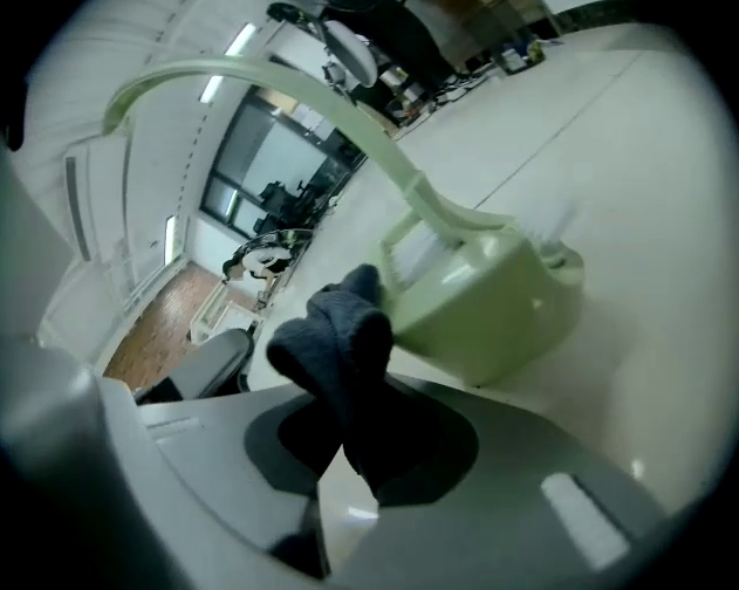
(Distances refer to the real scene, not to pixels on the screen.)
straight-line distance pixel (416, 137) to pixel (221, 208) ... 4.27 m
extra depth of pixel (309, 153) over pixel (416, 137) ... 1.81 m
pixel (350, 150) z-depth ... 2.50 m
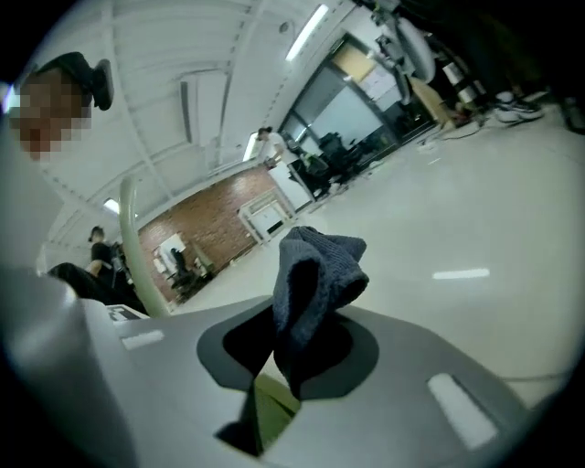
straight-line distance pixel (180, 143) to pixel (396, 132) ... 4.45 m
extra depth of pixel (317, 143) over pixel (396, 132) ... 1.33 m
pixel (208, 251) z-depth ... 3.57 m
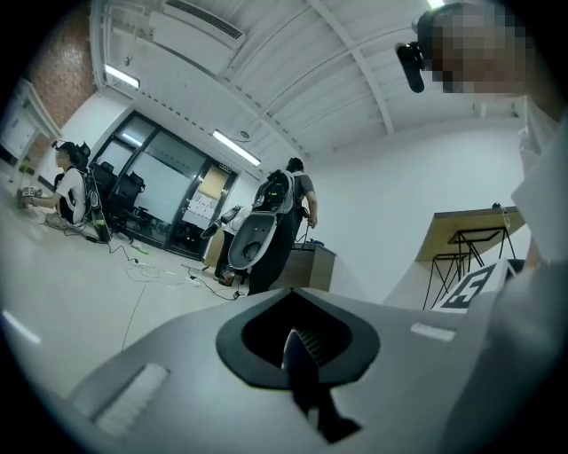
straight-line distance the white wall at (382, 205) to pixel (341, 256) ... 0.83 m
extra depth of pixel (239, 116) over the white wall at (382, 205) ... 0.71 m
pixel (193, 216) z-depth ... 2.73 m
